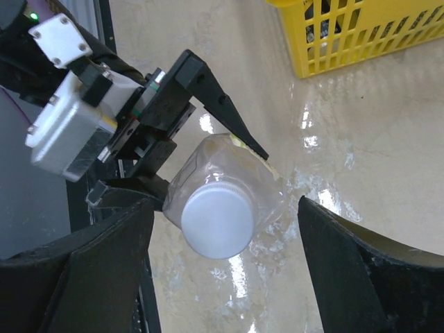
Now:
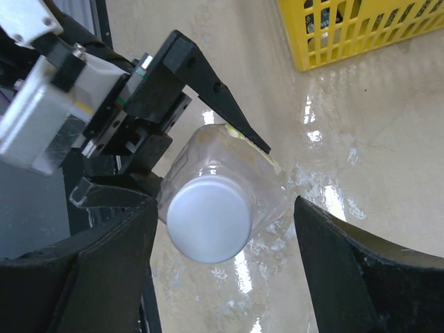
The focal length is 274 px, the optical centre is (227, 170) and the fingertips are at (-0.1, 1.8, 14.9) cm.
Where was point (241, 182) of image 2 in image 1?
[245, 188]
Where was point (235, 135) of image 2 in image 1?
[238, 144]
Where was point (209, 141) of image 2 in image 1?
[216, 150]
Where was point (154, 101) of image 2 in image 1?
[164, 112]
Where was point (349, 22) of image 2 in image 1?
[348, 33]
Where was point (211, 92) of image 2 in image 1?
[217, 104]
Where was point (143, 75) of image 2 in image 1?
[157, 89]
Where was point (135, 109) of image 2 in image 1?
[148, 119]
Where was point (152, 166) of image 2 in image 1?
[157, 169]
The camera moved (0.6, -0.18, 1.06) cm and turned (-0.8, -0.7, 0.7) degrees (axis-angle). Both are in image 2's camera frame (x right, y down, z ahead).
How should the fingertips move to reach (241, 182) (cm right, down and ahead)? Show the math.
In image 1: (245, 188)
Lens distortion: small
Without the rotation = (245, 188) rotated by (0.8, 0.7, -0.7) degrees = (249, 184)
Parallax in x = 249 − 241 = 8 px, too small to triangulate
Depth ≈ 14.1 cm
Right of the camera = (x − centre x) × depth ÷ focal length = (241 − 227) × 14.1 ÷ 274 = 0.7 cm
Down from the camera = (y − centre y) × depth ÷ focal length = (182 − 170) × 14.1 ÷ 274 = 0.6 cm
From the fingertips = (right, down, depth) − fingertips = (0.7, 0.6, 14.1) − (-0.1, 1.8, 14.9) = (0.8, -1.2, -0.8) cm
Between the fingers? maybe
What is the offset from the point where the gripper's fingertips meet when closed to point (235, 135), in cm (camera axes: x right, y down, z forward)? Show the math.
In image 1: (238, 144)
Lens distortion: small
Without the rotation = (238, 144) rotated by (0.8, 0.7, -0.7) degrees = (241, 140)
Parallax in x = 241 − 235 = 6 px, too small to triangulate
Depth ≈ 17.9 cm
Right of the camera = (x − centre x) × depth ÷ focal length = (235 − 227) × 17.9 ÷ 274 = 0.5 cm
Down from the camera = (y − centre y) × depth ÷ focal length = (135 − 170) × 17.9 ÷ 274 = -2.3 cm
From the fingertips = (right, down, depth) − fingertips = (0.5, -2.3, 17.9) − (-0.1, 1.8, 14.9) = (0.6, -4.1, 3.0) cm
Between the fingers? no
